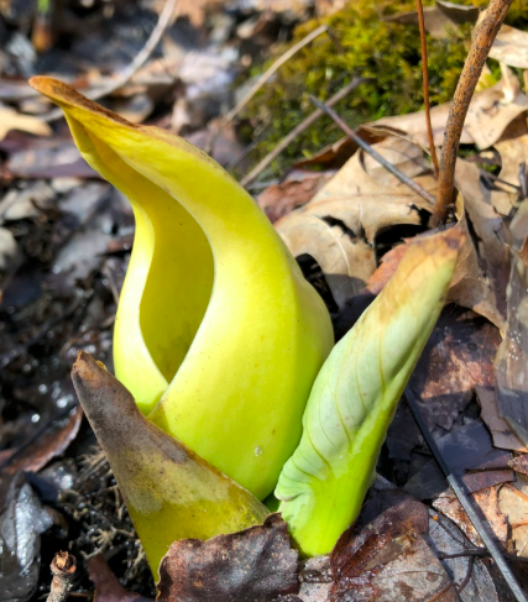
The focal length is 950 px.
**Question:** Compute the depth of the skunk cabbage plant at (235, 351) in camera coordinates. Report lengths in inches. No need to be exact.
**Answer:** 9

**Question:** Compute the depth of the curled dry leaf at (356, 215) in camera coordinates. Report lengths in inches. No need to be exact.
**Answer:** 13

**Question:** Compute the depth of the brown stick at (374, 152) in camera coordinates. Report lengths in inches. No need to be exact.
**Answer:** 13

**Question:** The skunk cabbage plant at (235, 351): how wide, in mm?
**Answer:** 104

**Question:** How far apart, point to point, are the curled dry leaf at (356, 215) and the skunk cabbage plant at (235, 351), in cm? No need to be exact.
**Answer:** 11

